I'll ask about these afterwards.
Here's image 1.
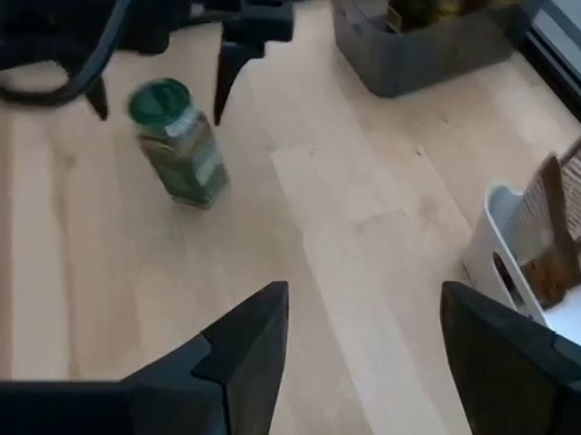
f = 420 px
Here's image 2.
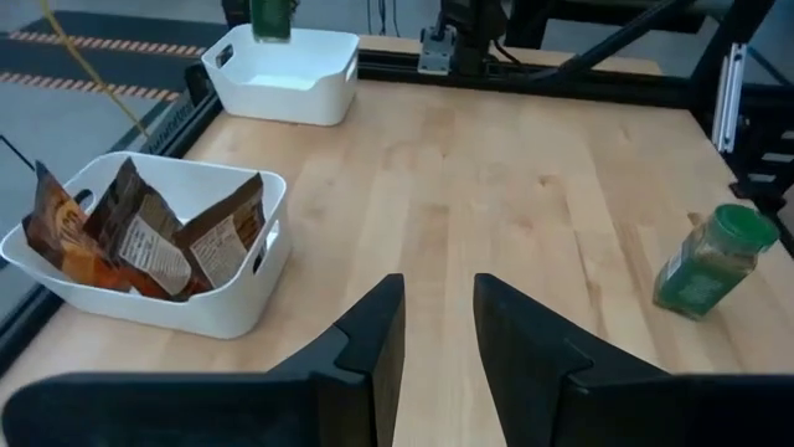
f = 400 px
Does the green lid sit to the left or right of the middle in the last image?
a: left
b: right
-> b
